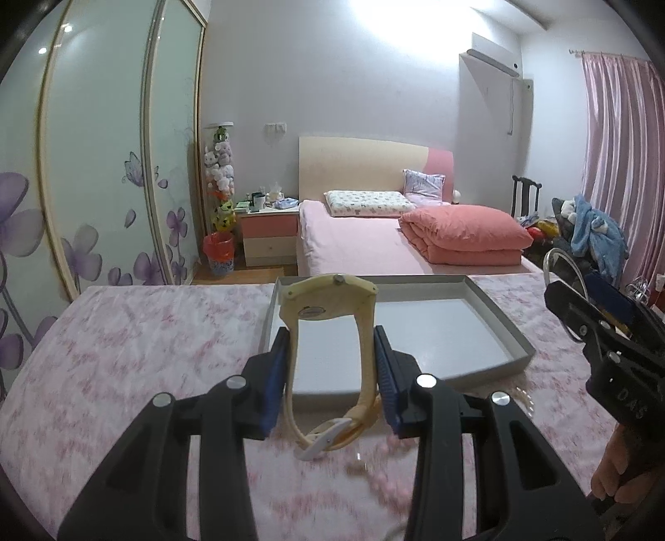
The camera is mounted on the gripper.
1. Give the depth of the pale yellow plastic wristwatch at <328, 333> relative to the camera. Use m.
0.328m.
2. How far from the camera would you say the pink flowery tablecloth at <125, 354> is? Use m.
0.249m.
3. Not the pixel distance, the real one: how far is the pale yellow plastic wristwatch at <328, 333> from the surface at <485, 161>? Use m.
2.809m.
4. The surface at <485, 161>: how much farther than the surface at <134, 173>? Use m.
1.239m.
5. What's the distance to the surface at <305, 357> from the camera position? Use m.
0.289m.
